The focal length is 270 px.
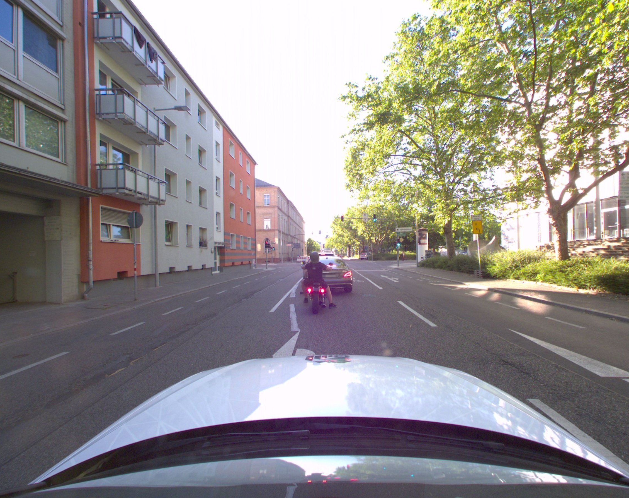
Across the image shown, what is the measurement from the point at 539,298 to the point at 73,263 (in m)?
15.6

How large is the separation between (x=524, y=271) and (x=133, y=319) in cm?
1492

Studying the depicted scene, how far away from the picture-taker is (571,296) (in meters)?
8.27

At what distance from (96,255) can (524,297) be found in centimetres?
1540

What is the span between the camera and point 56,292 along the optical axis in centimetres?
918

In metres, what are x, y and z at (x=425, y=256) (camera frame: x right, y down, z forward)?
(11.17, 0.70, 26.60)

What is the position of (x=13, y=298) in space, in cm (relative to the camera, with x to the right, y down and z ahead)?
(-994, 162, 930)

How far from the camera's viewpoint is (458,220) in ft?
70.9

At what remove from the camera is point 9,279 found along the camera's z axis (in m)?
9.43

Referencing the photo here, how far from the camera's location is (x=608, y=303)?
7.13 metres

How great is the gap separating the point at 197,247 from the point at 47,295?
29.4 ft

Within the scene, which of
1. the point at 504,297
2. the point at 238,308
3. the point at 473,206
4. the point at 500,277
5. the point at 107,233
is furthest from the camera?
the point at 473,206

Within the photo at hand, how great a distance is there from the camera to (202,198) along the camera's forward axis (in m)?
19.5

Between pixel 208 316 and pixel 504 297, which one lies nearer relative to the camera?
pixel 208 316

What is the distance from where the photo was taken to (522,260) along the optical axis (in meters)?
12.8

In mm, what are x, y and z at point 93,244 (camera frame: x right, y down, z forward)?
(-8024, -150, 10138)

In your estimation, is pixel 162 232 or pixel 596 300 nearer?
pixel 596 300

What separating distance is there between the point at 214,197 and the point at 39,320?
15.0m

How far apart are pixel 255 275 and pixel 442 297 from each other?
15.6 metres

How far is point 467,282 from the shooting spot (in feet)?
43.0

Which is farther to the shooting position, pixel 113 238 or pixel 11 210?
pixel 113 238

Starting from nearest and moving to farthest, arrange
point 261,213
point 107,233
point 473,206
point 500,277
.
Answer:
point 107,233 → point 500,277 → point 473,206 → point 261,213

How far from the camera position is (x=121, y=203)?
1152cm
